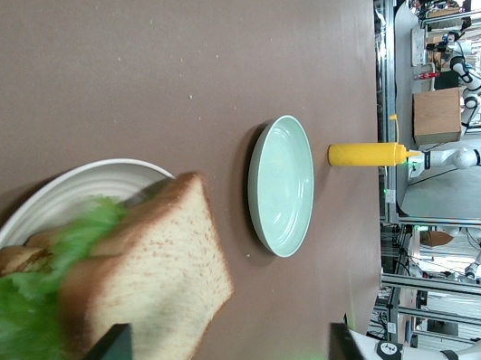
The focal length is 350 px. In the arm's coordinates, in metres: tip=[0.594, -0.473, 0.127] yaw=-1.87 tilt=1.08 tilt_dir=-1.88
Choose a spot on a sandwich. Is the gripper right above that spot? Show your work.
Sandwich: at (132, 287)
Spot straight below the gripper: (135, 307)
Offset right in the picture ≈ 0.001 m
Offset up in the picture ≈ 0.012 m
Picture right, in the arm's axes = (cos(yaw), sin(yaw)) = (cos(-1.87), sin(-1.87)) = (-0.295, -0.956)
Picture up, in the arm's axes = (-sin(yaw), cos(yaw)) = (0.956, -0.295)
Move = offset right × picture right + offset up × picture up = 0.001 × (-0.295, -0.956) + 0.012 × (0.956, -0.295) = (0.011, -0.004) m
New position = tip + move = (0.594, -0.473) + (0.011, -0.004) = (0.605, -0.477) m
Distance to move = √(0.011² + (-0.004)²) = 0.012 m
Lined up (within 0.02 m)? 0.012 < 0.02, so yes
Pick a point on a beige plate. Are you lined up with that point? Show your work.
Beige plate: at (60, 182)
Spot straight below the gripper: (135, 307)
Offset right in the picture ≈ -0.004 m
Offset up in the picture ≈ 0.070 m
Picture right, in the arm's axes = (cos(yaw), sin(yaw)) = (cos(-1.87), sin(-1.87)) = (-0.295, -0.956)
Picture up, in the arm's axes = (-sin(yaw), cos(yaw)) = (0.956, -0.295)
Move = offset right × picture right + offset up × picture up = -0.004 × (-0.295, -0.956) + 0.070 × (0.956, -0.295) = (0.068, -0.017) m
New position = tip + move = (0.594, -0.473) + (0.068, -0.017) = (0.662, -0.490) m
Distance to move = √(0.068² + (-0.017)²) = 0.070 m
Lined up (within 0.02 m)? 0.070 ≥ 0.02, so no
